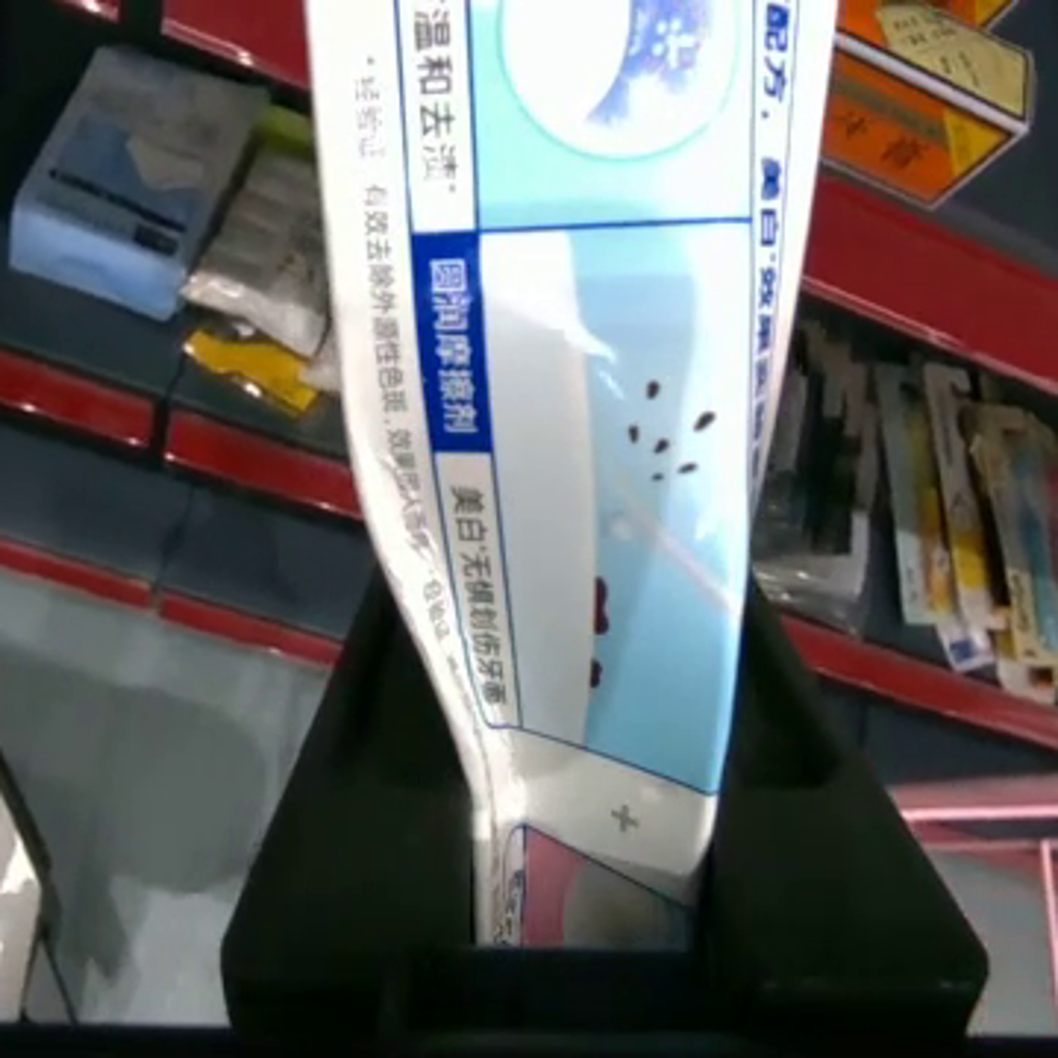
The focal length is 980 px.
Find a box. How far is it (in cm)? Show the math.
Location: (133, 171)
Opposite edges: (50, 141), (215, 212)
Size in pixels = √((215 - 50)² + (212 - 141)²) = 180 px
True size ≈ 12.2 cm
Depth = focal length · true size / size in pixels = 980 · 12.2 / 180 = 66.4 cm
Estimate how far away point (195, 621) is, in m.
1.115
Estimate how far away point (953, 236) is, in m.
0.357
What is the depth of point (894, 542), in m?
0.811
